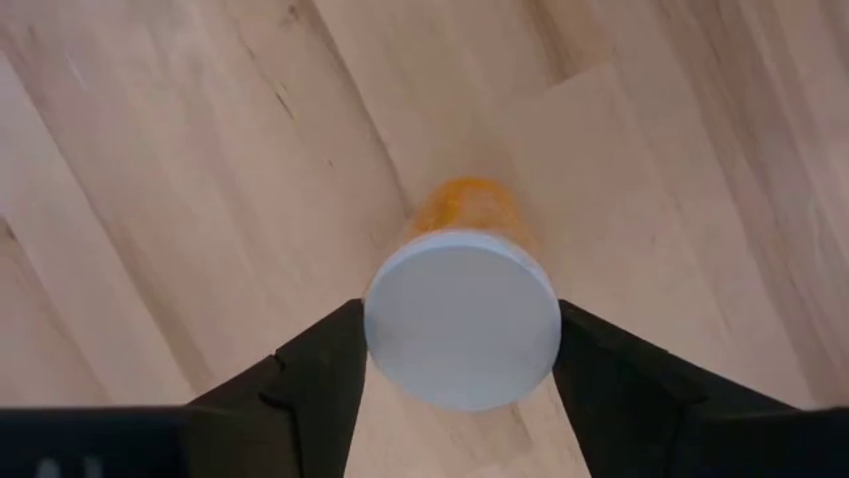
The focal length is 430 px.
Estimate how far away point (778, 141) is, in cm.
15.9
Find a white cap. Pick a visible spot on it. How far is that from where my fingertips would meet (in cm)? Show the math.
Where the fingertips would meet: pixel (463, 315), depth ≈ 10.9 cm
White cap: pixel (460, 299), depth ≈ 9.3 cm
Forward = object depth - fingertip depth = 9.3 - 10.9 = -1.6 cm
Right of the fingertips ≈ -0.2 cm
Down from the fingertips ≈ -0.6 cm
Total distance = sqrt(forward^2 + right^2 + down^2) = sqrt((-1.6)^2 + (-0.2)^2 + (-0.6)^2) = 1.7 cm
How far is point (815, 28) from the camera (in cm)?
15.2
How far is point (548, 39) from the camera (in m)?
0.164
